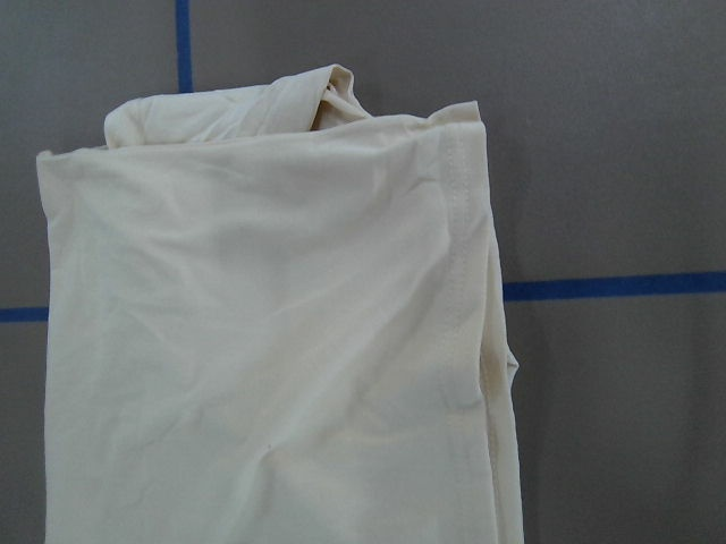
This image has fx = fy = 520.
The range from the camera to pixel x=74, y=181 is 33 cm.
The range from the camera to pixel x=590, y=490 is 26 cm.
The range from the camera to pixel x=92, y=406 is 32 cm.
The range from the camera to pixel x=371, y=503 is 28 cm.
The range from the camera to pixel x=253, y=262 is 30 cm.
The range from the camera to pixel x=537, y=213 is 27 cm.
